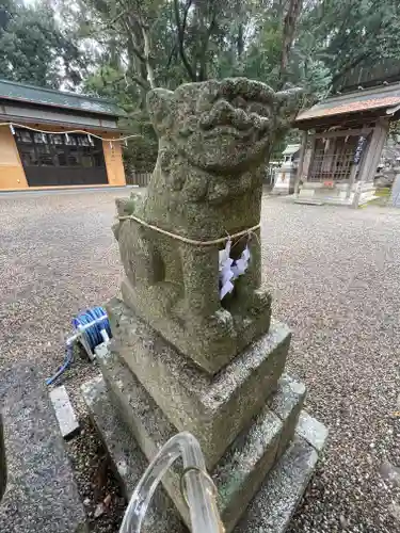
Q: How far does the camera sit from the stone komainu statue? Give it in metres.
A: 0.752
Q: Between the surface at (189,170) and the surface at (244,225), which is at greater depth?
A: surface at (244,225)
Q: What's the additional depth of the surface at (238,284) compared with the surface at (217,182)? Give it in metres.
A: 0.257
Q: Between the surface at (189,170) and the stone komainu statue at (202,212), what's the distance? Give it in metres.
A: 0.106
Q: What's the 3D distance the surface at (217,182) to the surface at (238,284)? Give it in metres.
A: 0.373
